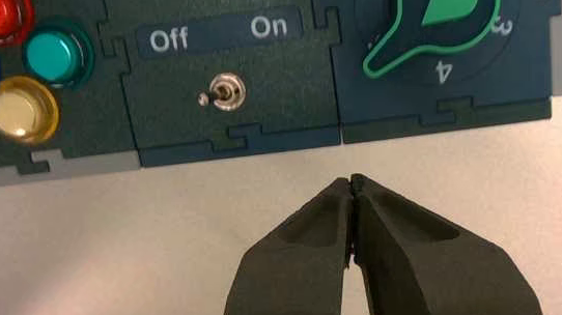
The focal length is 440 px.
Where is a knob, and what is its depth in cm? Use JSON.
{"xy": [438, 9], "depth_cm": 17.8}
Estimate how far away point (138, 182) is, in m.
0.310
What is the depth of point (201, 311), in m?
0.329
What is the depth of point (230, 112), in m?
0.209
